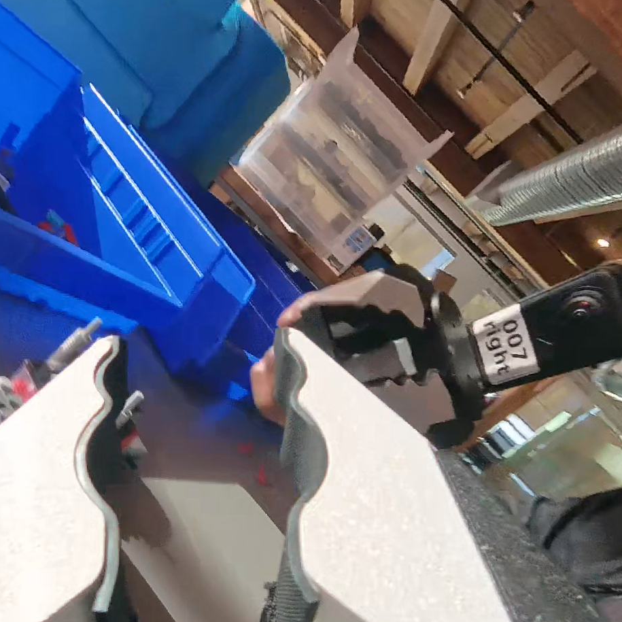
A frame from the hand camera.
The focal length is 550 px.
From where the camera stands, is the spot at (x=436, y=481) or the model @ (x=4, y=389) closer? the spot at (x=436, y=481)
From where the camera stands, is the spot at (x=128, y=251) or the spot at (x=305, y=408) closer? the spot at (x=305, y=408)
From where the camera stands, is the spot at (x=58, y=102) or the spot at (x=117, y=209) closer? the spot at (x=117, y=209)
